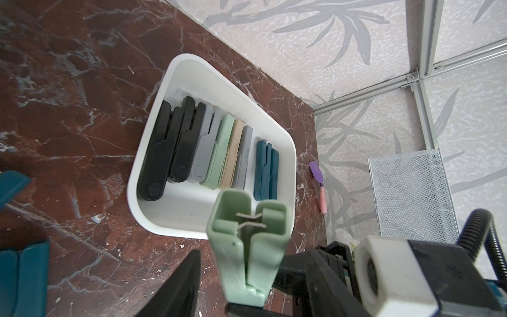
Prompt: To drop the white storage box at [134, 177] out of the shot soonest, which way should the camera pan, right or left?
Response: right

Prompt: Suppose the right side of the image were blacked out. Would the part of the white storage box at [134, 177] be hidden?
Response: no

